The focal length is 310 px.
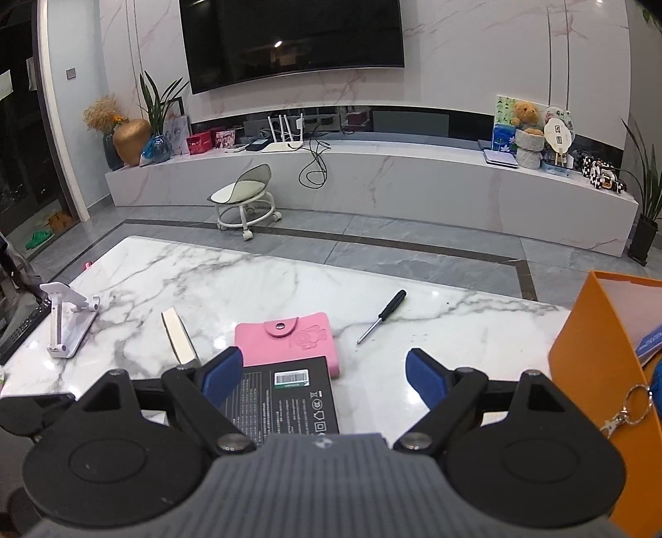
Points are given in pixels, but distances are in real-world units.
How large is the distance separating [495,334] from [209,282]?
0.39 metres

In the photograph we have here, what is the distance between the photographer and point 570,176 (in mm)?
1015

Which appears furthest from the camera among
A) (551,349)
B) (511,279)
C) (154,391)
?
(511,279)

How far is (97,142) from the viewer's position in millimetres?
1891

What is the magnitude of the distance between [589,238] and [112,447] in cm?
160.0

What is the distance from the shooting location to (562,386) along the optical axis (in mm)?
222

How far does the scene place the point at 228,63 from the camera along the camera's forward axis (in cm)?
129.8

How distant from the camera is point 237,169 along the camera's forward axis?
150.9 centimetres

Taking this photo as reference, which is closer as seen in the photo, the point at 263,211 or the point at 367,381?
the point at 367,381

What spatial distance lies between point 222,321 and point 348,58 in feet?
4.28

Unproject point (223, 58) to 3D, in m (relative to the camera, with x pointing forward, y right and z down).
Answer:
(1.283, -0.542, -1.172)

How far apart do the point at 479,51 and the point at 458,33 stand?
0.411 feet

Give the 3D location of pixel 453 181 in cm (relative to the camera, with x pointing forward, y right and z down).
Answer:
(117.3, 53.1, -40.5)

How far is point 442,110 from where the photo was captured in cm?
122.6

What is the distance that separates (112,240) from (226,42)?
1.33 metres

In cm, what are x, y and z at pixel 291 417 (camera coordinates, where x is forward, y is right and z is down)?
(21.3, -2.5, 10.2)

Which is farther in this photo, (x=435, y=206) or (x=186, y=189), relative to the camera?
(x=186, y=189)

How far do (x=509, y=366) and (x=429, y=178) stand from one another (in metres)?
1.09

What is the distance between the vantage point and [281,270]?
0.44 m

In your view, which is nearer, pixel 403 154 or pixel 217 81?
pixel 403 154

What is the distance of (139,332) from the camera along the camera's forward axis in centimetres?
35.8

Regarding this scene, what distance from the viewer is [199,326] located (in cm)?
36.2

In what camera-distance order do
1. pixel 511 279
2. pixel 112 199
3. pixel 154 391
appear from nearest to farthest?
pixel 154 391 → pixel 511 279 → pixel 112 199
